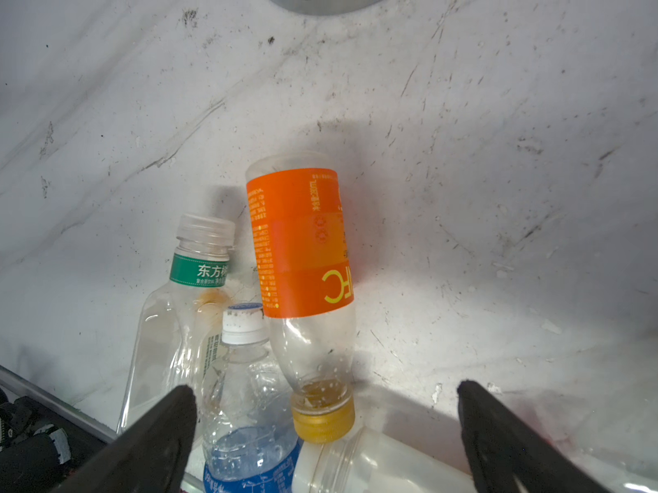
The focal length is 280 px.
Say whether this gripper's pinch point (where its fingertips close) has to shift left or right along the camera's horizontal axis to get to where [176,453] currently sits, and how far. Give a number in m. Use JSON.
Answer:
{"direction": "left", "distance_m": 0.043}

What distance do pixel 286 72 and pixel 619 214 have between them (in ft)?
0.75

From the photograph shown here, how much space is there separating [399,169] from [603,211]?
0.362ft

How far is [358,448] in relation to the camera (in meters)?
0.17

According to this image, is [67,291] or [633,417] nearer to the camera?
[633,417]

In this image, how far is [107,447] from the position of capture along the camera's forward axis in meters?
0.07

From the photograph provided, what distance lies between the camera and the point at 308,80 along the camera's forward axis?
0.21m

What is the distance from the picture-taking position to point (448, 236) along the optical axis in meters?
0.18

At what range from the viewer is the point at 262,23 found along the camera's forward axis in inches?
8.79

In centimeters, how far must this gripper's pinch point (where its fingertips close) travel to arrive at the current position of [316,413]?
8.3

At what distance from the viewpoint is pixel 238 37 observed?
0.762 feet

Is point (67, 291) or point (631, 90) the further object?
point (67, 291)

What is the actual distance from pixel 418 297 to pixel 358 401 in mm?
82

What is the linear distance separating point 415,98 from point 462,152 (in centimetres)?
4.6

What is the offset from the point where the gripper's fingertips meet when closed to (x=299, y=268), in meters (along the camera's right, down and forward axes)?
(-0.013, -0.037, 0.056)

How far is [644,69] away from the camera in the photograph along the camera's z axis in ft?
0.47

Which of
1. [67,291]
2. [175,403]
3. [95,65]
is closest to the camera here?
[175,403]

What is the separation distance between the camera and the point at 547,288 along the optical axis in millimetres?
160

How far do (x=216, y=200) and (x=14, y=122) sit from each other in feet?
1.23

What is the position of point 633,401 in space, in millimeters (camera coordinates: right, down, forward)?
(157, 75, 149)

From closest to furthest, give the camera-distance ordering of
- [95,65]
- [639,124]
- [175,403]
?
[175,403]
[639,124]
[95,65]

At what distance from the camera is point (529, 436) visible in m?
0.07

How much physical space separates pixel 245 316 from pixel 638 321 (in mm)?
218

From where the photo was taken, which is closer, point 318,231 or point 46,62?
point 318,231

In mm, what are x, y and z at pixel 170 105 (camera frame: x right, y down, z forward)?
(-153, -128, 261)

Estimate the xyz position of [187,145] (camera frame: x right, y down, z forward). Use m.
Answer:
(-0.132, -0.088, 0.253)

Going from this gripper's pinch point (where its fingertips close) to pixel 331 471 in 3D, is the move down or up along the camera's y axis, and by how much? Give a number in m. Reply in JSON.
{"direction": "down", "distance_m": 0.071}
